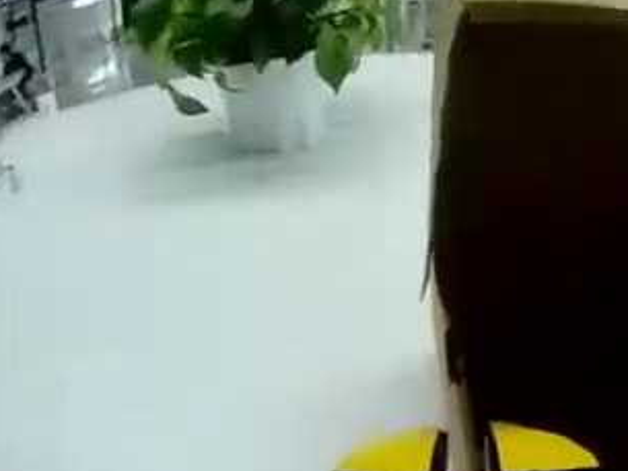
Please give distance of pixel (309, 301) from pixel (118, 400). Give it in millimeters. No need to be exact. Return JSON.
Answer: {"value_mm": 173}
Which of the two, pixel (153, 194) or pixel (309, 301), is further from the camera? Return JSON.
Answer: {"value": "pixel (153, 194)"}
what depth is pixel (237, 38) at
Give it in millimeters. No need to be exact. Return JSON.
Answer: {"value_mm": 445}
